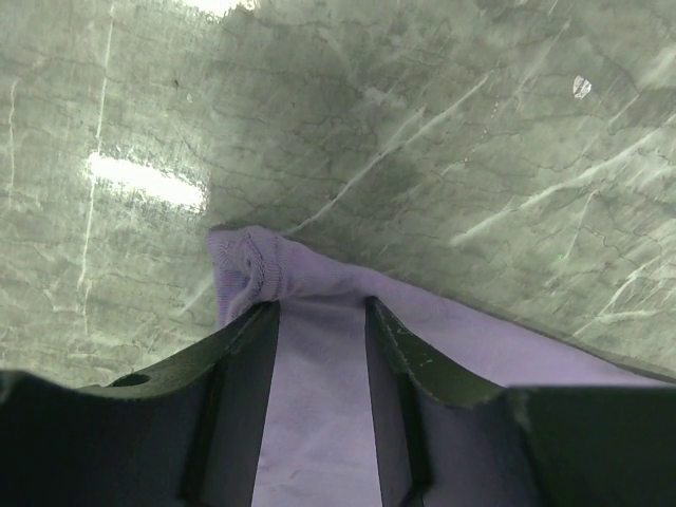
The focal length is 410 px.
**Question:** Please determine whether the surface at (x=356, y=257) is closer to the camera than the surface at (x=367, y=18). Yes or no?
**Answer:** no

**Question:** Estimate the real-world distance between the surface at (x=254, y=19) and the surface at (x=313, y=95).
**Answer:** about 2.6 cm

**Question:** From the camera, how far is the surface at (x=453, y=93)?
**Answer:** about 13.0 cm

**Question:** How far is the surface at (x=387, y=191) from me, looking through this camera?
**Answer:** about 14.2 cm

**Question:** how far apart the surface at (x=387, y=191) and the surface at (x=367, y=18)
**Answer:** about 5.3 cm

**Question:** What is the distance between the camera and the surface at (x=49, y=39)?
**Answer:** about 11.0 cm

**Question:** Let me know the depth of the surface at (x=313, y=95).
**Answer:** about 12.5 cm

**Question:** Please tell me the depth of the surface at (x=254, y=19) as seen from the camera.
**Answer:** about 11.4 cm

